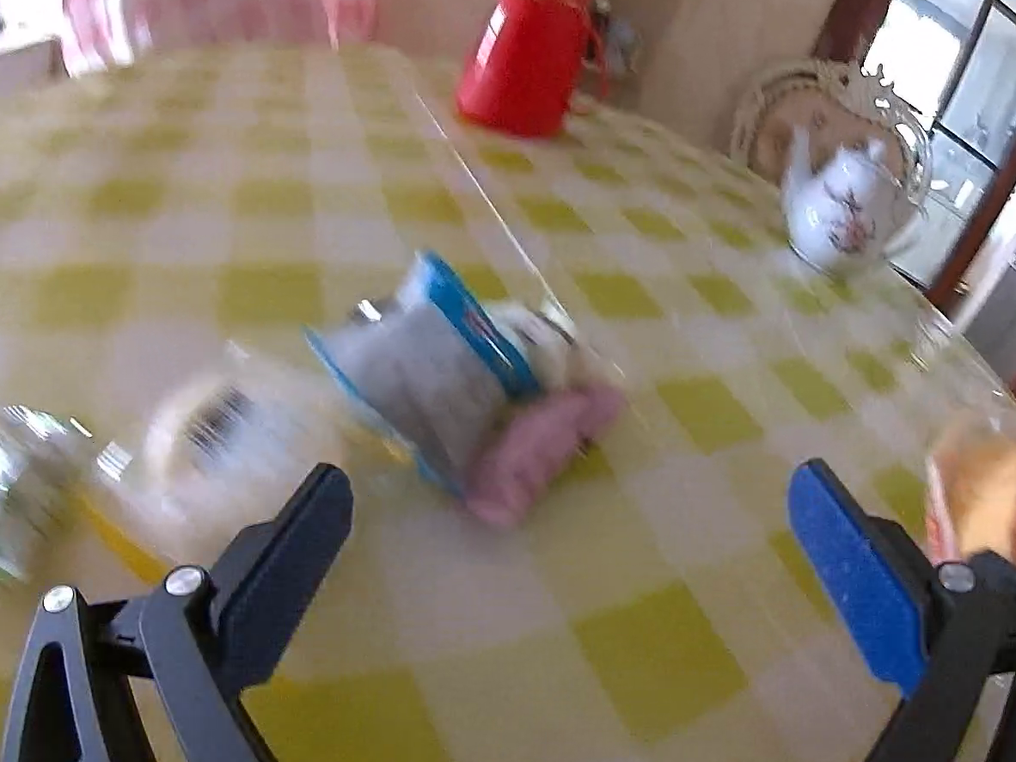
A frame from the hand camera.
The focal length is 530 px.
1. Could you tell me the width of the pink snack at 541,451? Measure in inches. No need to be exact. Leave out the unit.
1
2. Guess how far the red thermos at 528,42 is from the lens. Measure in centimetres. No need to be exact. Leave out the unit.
53
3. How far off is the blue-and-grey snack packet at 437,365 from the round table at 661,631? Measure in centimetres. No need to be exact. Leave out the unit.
13
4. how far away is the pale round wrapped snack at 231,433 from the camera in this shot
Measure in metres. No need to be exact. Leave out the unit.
0.13
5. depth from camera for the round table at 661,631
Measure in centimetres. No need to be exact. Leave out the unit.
17
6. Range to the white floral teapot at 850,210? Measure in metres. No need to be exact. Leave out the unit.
0.53
